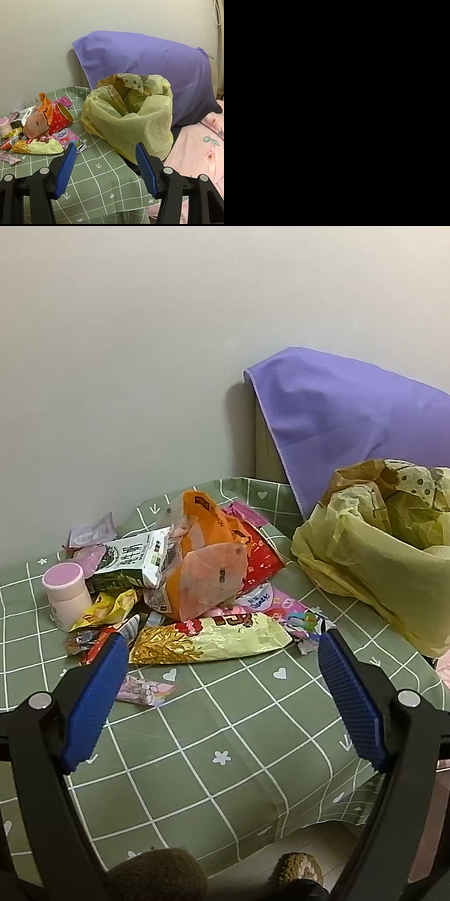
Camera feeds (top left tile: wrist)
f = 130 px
farther of the yellow bin bag @ (132, 123) and pixel (31, 22) = Pixel (31, 22).
depth at pixel (88, 79) = 460 mm.
pixel (111, 71) z-depth = 447 mm.
pixel (195, 51) depth (from camera) = 740 mm.
